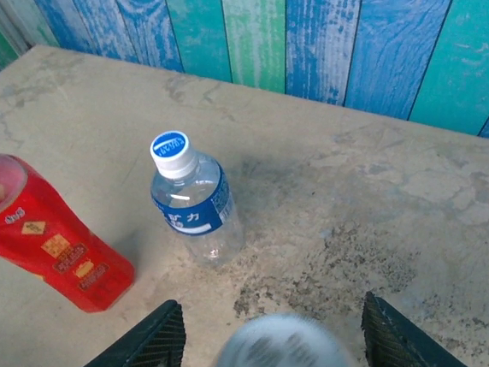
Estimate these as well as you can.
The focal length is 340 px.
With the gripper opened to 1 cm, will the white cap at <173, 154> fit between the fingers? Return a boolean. false
